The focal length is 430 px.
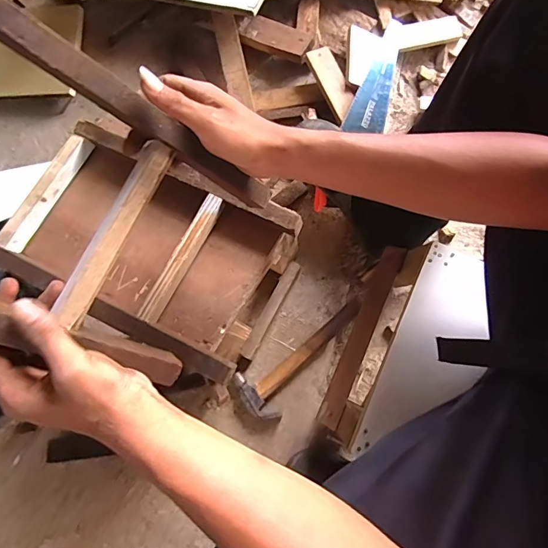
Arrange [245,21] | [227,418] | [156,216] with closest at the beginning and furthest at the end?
[156,216] < [227,418] < [245,21]

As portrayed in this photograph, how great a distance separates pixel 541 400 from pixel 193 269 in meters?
0.397

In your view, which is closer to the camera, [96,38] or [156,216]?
[156,216]

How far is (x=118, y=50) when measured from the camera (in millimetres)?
841

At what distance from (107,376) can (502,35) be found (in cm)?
44.3

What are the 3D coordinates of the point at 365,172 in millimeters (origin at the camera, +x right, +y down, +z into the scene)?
(81, -91, 357)

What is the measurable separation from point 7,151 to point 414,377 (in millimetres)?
845

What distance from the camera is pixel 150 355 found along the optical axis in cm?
40.8

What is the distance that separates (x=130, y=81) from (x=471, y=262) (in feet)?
2.365

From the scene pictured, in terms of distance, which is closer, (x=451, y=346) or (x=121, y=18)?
(x=451, y=346)

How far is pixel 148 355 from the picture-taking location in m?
0.408

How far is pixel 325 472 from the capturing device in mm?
702

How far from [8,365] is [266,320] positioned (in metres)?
0.410

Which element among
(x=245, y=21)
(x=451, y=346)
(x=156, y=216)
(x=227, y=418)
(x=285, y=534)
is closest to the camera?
(x=285, y=534)

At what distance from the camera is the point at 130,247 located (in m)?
0.574

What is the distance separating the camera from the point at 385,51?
0.806 metres

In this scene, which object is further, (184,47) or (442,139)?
(184,47)

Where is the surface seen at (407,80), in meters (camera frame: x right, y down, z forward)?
(0.290, -0.417, 0.835)

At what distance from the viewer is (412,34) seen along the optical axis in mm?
799

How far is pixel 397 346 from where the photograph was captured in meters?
0.574

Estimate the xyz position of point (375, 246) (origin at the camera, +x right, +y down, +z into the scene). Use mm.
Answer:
(185, -55, 749)

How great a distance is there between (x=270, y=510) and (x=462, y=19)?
3.173ft

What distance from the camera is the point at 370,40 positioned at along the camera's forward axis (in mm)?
794
